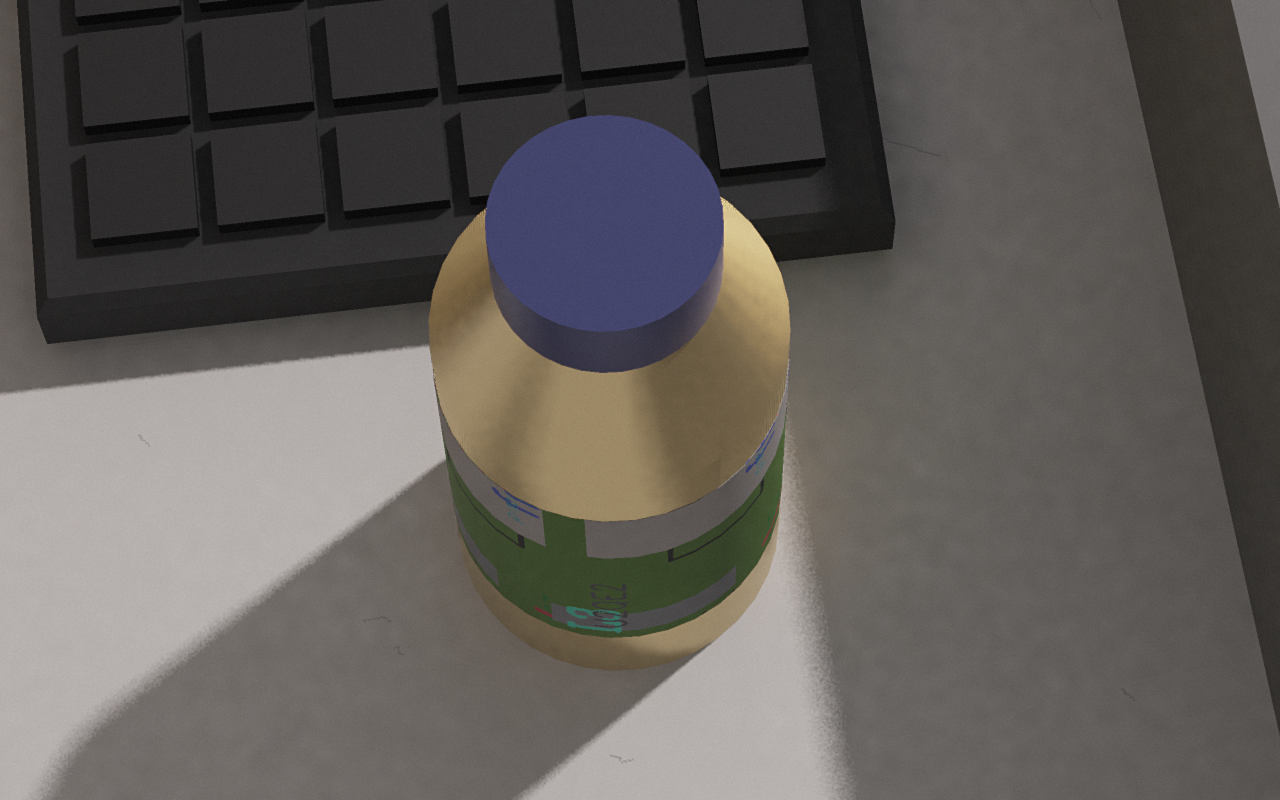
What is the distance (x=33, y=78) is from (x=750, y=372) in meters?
0.15

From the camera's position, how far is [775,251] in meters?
0.59

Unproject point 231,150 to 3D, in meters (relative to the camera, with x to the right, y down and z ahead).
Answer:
(-0.062, -0.038, 0.589)

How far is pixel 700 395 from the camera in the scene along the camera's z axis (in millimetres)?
502

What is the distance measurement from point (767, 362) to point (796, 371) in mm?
82

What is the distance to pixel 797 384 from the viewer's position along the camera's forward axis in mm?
591

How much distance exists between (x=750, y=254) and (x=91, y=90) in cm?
13.0

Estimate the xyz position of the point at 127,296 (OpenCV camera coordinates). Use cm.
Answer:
(-7.7, -1.6, 58.4)

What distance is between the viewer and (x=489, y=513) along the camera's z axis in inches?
20.99

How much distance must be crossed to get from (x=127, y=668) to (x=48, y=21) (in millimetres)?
103

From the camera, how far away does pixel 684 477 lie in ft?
1.67

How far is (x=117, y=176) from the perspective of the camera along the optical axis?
58.7 centimetres

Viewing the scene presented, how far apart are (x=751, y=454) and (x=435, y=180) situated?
0.09 meters

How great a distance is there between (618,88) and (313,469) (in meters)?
0.07

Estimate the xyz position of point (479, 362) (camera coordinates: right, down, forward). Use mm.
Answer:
(-21, -5, 505)

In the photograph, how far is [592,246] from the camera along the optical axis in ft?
1.59

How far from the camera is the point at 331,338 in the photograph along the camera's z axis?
595mm

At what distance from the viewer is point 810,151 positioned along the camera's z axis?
587 mm
